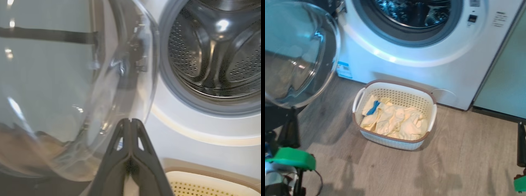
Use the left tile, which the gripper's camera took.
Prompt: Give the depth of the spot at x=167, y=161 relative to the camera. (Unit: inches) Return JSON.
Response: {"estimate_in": 24.8}

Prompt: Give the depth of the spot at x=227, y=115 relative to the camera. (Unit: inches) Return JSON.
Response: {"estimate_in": 20.2}

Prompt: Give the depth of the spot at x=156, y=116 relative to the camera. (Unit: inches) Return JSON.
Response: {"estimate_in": 22.3}

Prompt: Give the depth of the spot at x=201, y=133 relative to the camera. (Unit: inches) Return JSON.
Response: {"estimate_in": 21.9}

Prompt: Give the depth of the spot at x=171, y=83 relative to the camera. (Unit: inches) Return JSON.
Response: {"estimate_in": 20.5}

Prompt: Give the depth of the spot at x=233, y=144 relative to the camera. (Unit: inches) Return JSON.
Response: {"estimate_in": 20.8}

